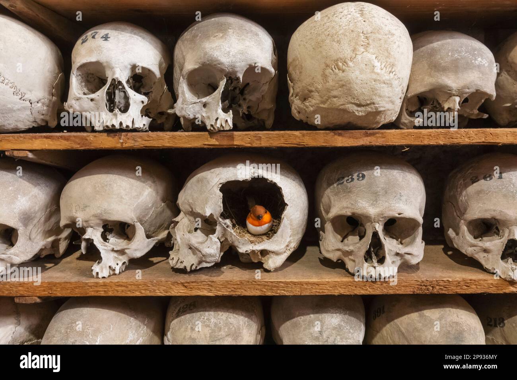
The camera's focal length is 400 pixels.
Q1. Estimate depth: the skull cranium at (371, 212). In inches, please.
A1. Approx. 19.2 inches.

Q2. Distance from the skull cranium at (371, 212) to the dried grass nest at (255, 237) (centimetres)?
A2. Approx. 15.3 centimetres.

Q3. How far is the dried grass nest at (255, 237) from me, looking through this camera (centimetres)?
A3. Approx. 53.2 centimetres.

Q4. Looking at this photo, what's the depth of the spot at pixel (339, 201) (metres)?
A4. Approx. 0.513 metres.

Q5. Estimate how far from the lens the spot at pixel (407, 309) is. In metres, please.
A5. Approx. 0.535 metres.

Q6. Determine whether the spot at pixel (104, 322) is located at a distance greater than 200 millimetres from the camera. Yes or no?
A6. Yes.

